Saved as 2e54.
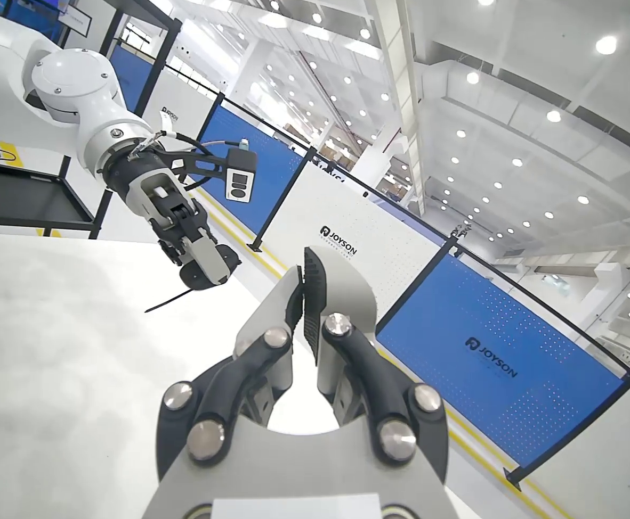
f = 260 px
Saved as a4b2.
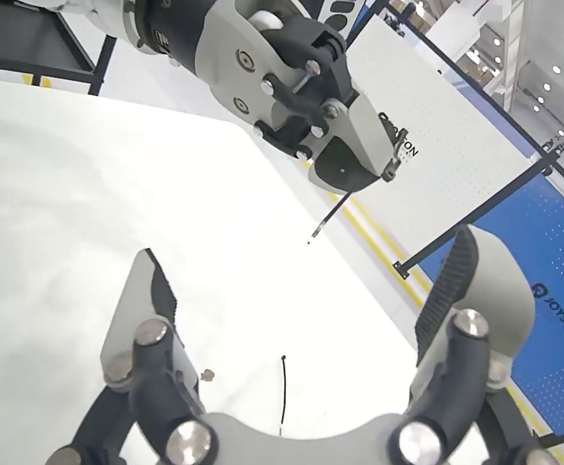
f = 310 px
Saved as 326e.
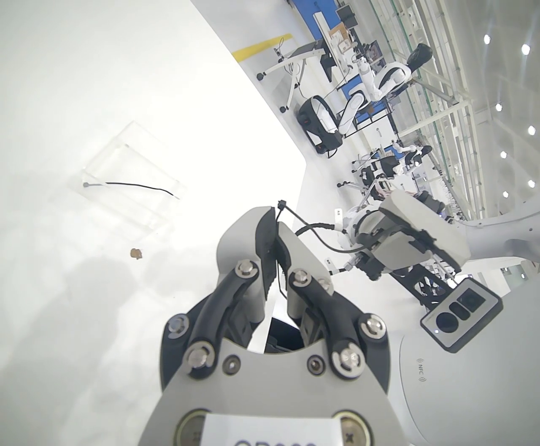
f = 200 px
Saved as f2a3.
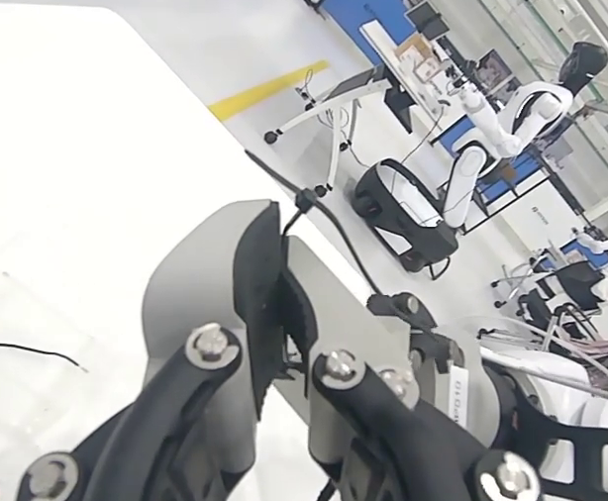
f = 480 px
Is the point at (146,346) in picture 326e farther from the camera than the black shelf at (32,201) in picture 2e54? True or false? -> False.
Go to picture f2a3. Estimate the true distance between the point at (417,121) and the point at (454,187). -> 0.45 metres.
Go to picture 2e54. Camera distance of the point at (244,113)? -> 1.96 metres.
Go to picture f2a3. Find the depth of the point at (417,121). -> 2.77 metres.
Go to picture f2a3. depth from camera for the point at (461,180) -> 2.64 metres.
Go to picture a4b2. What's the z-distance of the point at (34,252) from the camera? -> 0.28 metres.
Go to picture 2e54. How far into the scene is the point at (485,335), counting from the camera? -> 1.70 metres.
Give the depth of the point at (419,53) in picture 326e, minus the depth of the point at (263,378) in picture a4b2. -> 1.37 metres.
